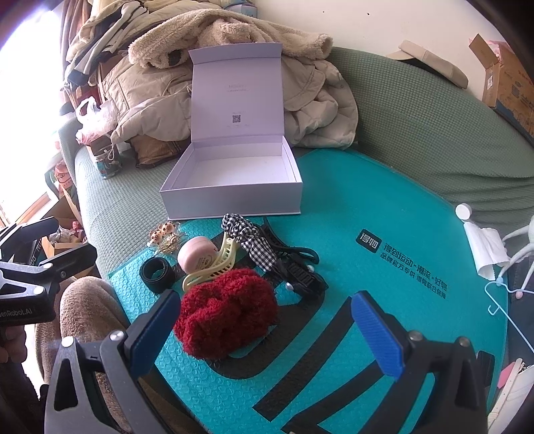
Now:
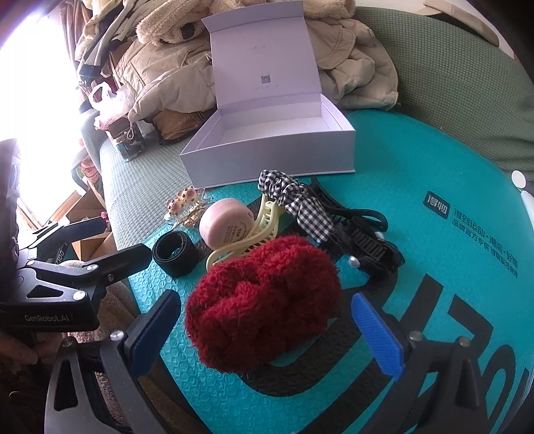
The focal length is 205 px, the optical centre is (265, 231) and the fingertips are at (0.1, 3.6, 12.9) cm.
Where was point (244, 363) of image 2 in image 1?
[214, 352]
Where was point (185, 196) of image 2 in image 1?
[165, 229]
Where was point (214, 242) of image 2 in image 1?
[189, 269]
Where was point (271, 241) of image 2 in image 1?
[230, 271]
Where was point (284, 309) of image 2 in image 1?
[238, 317]
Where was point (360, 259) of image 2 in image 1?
[294, 285]
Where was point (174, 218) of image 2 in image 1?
[156, 246]
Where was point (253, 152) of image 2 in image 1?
[219, 195]
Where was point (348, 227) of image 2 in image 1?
[287, 261]
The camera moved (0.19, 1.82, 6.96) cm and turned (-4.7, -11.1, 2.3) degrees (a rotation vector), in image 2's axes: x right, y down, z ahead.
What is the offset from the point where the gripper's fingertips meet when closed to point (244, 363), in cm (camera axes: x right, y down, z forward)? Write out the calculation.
In image 1: (214, 352)
Lens distortion: too large to triangulate
Depth ≈ 10.5 cm
Right of the camera ≈ -1.2 cm
Down from the camera ≈ 8.0 cm
Offset = (right, down, depth) - fingertips = (-1.2, 8.0, 10.5) - (0.1, 3.6, 12.9) = (-1.3, 4.4, -2.4) cm
Would the fingertips close on that exact spot? no
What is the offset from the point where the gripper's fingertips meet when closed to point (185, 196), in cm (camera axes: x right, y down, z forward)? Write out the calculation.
In image 1: (165, 229)
Lens distortion: too large to triangulate
Depth ≈ 20.9 cm
Right of the camera ≈ -8.6 cm
Down from the camera ≈ -3.8 cm
Offset = (right, down, depth) - fingertips = (-8.6, -3.8, 20.9) - (0.1, 3.6, 12.9) = (-8.7, -7.4, 8.0) cm
Would the fingertips close on that exact spot? no
